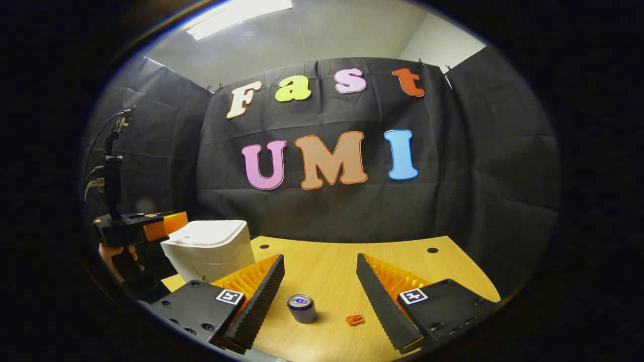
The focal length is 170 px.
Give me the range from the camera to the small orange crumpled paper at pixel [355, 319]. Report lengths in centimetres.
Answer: 30.2 centimeters
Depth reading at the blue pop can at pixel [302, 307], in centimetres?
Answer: 27.2 centimeters
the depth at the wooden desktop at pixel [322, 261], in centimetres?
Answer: 66.5 centimeters
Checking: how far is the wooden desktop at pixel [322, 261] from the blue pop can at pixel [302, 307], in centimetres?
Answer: 40.0 centimeters
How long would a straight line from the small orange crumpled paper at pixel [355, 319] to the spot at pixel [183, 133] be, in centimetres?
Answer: 143.3 centimeters
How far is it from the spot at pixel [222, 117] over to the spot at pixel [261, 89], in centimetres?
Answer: 36.5 centimeters
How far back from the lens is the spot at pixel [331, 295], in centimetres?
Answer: 42.8 centimeters
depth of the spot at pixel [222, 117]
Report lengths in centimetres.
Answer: 93.5 centimeters
